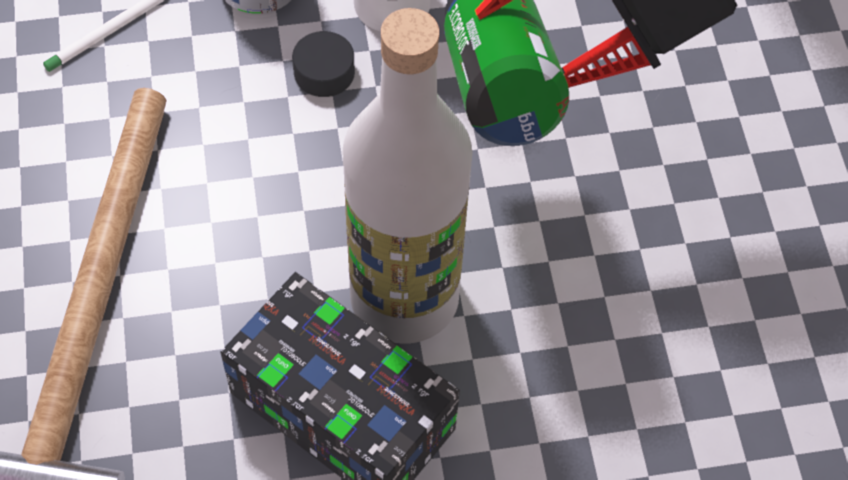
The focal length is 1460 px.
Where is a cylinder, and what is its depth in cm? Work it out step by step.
Position in the image: (323, 64)
Opposite edges: (323, 31), (323, 96)
Apparent span = 96 - 31 = 65 px
Real span ≈ 5.0 cm
Distance from the camera = focal length * real span / apparent span = 1460 * 5.0 / 65 = 112.3 cm
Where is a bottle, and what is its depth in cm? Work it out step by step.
Position in the image: (406, 190)
Opposite edges: (344, 178), (470, 172)
Apparent span = sqrt((470 - 344)^2 + (178 - 172)^2) = 126 px
Real span ≈ 7.3 cm
Distance from the camera = focal length * real span / apparent span = 1460 * 7.3 / 126 = 84.6 cm
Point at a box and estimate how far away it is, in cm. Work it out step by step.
Position in the image: (339, 386)
Opposite edges: (249, 320), (432, 457)
Apparent span = sqrt((432 - 249)^2 + (457 - 320)^2) = 229 px
Real span ≈ 14.6 cm
Distance from the camera = focal length * real span / apparent span = 1460 * 14.6 / 229 = 93.1 cm
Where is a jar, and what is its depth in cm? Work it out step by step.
Position in the image: (506, 71)
Opposite edges: (493, 12), (529, 143)
Apparent span = sqrt((529 - 493)^2 + (143 - 12)^2) = 136 px
Real span ≈ 8.6 cm
Distance from the camera = focal length * real span / apparent span = 1460 * 8.6 / 136 = 92.3 cm
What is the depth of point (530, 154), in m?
1.075
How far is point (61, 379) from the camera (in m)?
0.954
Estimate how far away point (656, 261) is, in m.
1.034
